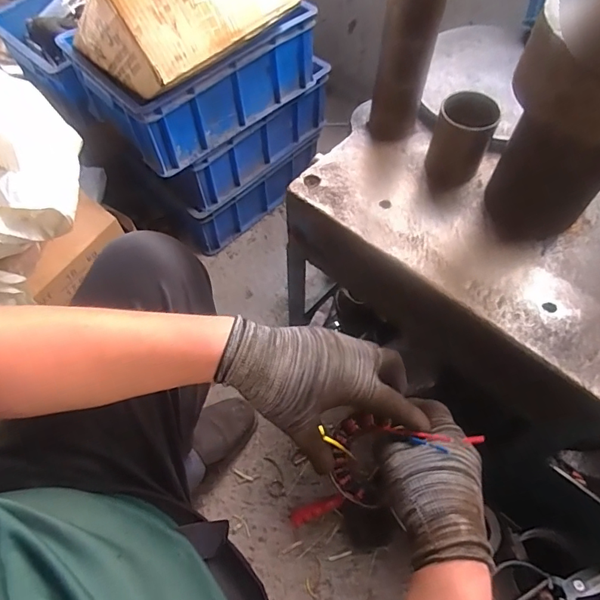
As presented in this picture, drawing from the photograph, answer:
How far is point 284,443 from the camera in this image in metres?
0.854

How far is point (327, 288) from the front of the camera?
1.017m

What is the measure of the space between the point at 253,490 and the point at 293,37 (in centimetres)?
83.3

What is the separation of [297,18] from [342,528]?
35.60 inches

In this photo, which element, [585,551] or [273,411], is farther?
[585,551]

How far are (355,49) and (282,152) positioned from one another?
0.513 metres

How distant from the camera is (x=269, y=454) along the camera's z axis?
2.773 feet

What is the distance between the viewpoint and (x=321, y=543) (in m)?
0.768

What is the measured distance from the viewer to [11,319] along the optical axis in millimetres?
357

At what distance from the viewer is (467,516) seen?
33.8 centimetres

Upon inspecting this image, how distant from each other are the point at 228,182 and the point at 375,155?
42.2 centimetres

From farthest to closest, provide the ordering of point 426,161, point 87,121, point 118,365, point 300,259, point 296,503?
point 87,121 > point 296,503 > point 300,259 > point 426,161 > point 118,365

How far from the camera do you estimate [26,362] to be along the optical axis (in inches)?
14.02

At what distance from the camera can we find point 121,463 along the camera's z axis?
0.440m

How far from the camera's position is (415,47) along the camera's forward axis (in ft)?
1.751

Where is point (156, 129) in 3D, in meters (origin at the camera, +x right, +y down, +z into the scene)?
(-0.237, -0.280, 0.740)

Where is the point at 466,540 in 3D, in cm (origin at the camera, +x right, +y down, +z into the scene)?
(12.1, 17.5, 32.5)

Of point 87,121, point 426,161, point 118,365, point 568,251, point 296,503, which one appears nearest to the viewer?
point 118,365

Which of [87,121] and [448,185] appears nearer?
[448,185]

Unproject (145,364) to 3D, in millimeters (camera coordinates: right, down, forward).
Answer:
(-129, 54, 367)

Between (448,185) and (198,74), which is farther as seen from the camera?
(198,74)

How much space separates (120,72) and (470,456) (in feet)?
2.421

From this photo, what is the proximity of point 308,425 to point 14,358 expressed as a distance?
24.8cm
